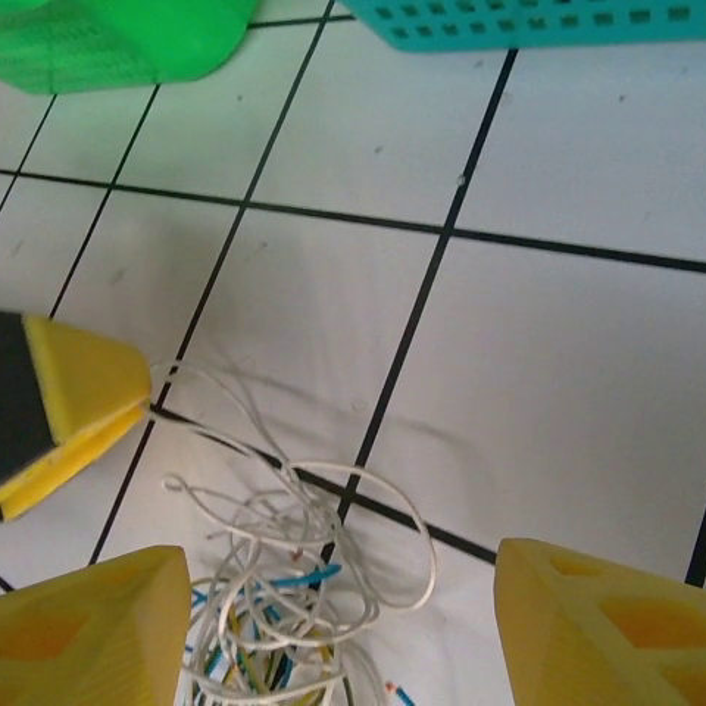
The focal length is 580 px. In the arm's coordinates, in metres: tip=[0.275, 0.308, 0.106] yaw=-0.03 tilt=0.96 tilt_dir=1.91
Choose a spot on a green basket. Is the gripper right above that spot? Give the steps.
Green basket: at (77, 37)
Spot straight below the gripper: (485, 586)
Gap right in the picture ≈ -0.145 m
Gap up in the picture ≈ 0.245 m
Picture right, in the arm's axes = (cos(yaw), sin(yaw)) = (cos(-0.03), sin(-0.03)) = (1.000, -0.030)
Picture up, in the arm's axes = (-sin(yaw), cos(yaw)) = (0.030, 1.000)
Move = gap right * picture right + gap up * picture up = -0.145 * (1.000, -0.030) + 0.245 * (0.030, 1.000) = (-0.138, 0.249) m
Goal = tip + move = (0.275, 0.308) + (-0.138, 0.249) = (0.137, 0.557) m
Distance to move = sqrt((-0.138)^2 + 0.249^2) = 0.285 m
Lined up (within 0.02 m)? 0.285 >= 0.02, so no
